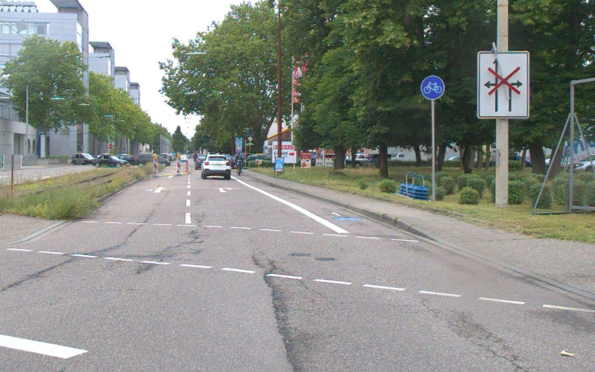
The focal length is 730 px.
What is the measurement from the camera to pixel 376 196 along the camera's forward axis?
22.0m

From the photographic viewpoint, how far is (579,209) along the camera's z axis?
17287 mm

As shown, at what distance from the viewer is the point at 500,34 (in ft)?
124

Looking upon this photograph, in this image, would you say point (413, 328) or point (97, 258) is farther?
point (97, 258)

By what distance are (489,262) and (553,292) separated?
86.8 inches

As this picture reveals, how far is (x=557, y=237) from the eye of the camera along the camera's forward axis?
1193 centimetres

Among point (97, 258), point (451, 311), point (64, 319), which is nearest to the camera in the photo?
point (64, 319)

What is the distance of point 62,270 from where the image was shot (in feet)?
29.7

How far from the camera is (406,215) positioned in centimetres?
1594

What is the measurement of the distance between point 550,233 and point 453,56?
30188 millimetres

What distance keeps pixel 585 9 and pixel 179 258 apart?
30000 millimetres

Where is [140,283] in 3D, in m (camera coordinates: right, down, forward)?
(-1.79, 1.06, 8.25)

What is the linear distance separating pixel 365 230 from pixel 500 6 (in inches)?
1072

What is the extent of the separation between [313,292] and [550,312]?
2.40m

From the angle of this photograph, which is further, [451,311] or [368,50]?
[368,50]

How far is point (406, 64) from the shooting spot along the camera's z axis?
127 ft

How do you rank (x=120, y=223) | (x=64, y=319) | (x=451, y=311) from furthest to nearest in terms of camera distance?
(x=120, y=223) > (x=451, y=311) > (x=64, y=319)

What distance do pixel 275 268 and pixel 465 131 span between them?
31669mm

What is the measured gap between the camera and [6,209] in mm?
18273

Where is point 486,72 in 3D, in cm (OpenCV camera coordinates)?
(474, -272, 1834)

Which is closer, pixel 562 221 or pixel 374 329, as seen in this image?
pixel 374 329

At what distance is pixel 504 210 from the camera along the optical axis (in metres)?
15.8

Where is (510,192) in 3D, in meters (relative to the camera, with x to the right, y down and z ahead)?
(6.41, 0.16, 22.22)
